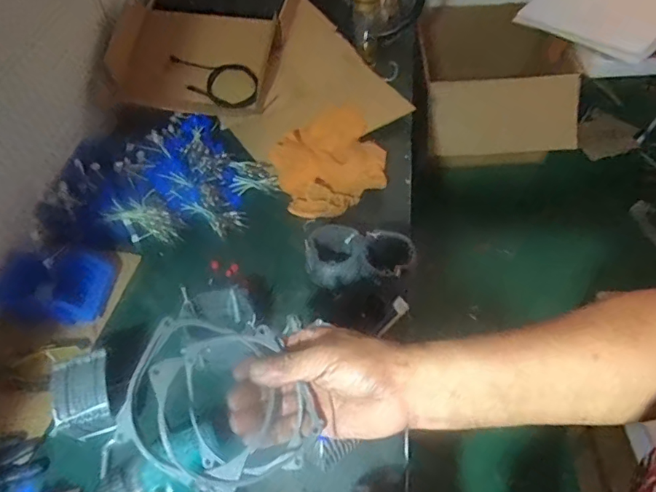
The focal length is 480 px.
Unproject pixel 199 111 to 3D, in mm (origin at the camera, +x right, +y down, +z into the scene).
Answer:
(-308, -321, 1145)

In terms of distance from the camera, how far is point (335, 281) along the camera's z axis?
0.886m

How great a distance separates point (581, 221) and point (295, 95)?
1.374 metres

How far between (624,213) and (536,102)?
59.0 centimetres

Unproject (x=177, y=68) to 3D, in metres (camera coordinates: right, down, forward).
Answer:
(-0.367, -0.431, 1.166)

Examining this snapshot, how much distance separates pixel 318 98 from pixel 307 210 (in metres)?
0.324

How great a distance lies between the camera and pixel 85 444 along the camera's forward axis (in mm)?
739

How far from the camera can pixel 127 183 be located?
1.006m

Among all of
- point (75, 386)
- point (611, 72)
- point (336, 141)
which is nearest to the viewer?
point (75, 386)

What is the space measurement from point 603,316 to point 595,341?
0.89 inches

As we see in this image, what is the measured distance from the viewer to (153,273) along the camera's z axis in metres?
0.969

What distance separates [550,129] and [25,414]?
6.384 feet

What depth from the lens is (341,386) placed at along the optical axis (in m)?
0.357

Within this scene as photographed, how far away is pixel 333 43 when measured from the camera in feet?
4.048

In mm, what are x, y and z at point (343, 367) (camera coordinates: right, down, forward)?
(11, 90, 357)

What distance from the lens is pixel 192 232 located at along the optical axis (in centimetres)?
97.7

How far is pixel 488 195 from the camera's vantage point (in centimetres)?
197.1

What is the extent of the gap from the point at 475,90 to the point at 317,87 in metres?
0.896

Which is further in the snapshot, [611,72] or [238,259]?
[611,72]

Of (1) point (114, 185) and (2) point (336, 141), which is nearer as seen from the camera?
(1) point (114, 185)

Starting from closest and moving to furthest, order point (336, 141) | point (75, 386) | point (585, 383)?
point (585, 383)
point (75, 386)
point (336, 141)

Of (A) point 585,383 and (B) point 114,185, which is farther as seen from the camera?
(B) point 114,185

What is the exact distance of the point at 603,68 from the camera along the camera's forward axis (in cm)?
180.5
